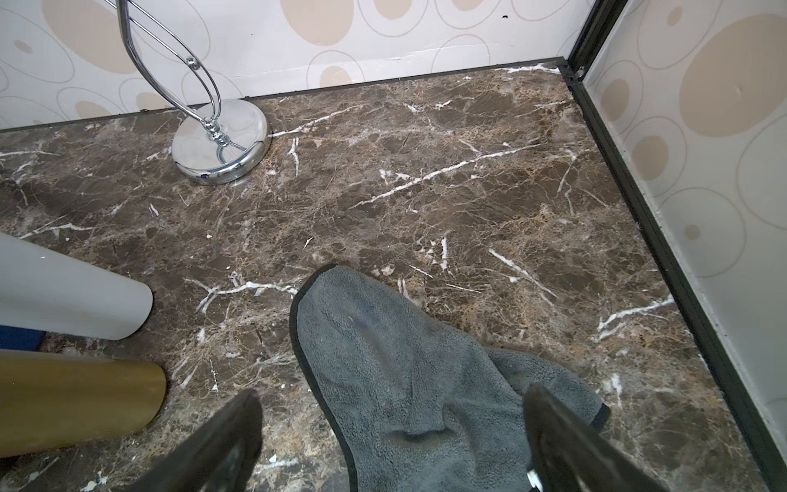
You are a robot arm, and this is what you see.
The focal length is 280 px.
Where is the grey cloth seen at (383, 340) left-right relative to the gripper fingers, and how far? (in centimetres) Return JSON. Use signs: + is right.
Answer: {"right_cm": -1}
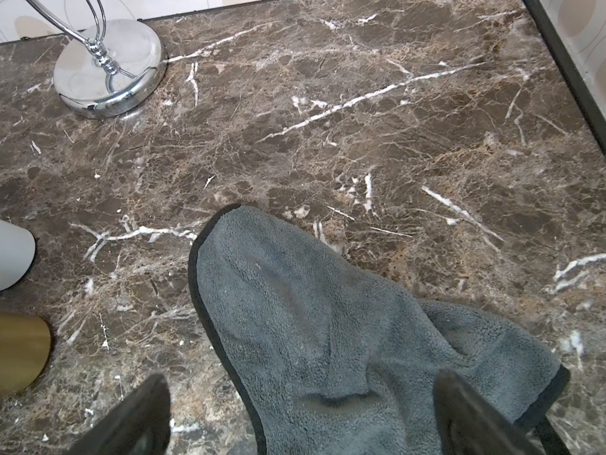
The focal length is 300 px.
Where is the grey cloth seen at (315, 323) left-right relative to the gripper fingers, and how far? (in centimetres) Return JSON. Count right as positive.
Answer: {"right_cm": 1}
